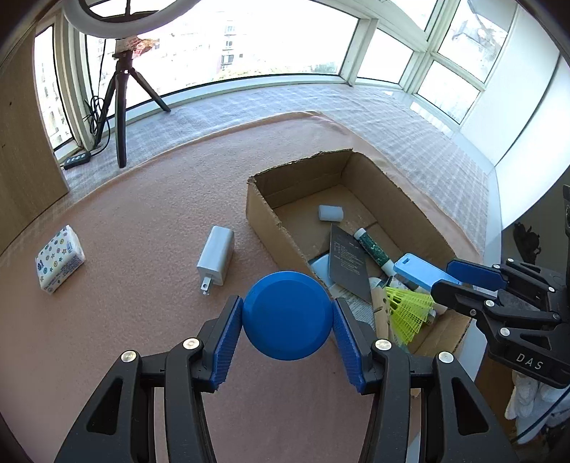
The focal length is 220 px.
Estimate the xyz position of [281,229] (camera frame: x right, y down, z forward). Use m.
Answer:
(-0.003, -0.001, 0.183)

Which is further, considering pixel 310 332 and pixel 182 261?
pixel 182 261

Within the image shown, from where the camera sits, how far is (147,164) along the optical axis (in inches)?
11.27

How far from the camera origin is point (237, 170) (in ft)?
1.009

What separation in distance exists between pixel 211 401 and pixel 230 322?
12.7 centimetres

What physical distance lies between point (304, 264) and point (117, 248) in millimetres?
215

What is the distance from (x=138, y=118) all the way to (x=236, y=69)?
29.0cm

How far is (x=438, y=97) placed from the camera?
3.284ft

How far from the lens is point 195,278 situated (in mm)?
210

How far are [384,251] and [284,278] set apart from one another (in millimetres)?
202

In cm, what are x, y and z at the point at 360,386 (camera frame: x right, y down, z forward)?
(2.6, 5.4, 6.1)

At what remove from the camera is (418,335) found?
20.9 cm

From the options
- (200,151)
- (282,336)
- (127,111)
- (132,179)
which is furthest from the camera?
(127,111)

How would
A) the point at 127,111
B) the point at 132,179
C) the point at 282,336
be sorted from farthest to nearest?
the point at 127,111 → the point at 132,179 → the point at 282,336

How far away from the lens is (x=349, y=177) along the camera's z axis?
0.309 meters

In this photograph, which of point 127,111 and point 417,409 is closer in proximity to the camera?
point 417,409

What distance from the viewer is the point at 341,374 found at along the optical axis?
17.9cm

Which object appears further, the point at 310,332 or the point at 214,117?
the point at 214,117

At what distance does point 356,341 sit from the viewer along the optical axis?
0.078 metres

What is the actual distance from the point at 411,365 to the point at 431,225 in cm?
22.3

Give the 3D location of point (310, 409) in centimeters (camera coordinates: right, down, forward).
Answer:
(2.3, 16.3, 15.6)

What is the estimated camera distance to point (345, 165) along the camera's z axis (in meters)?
0.301

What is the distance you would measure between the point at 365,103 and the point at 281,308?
0.771 meters
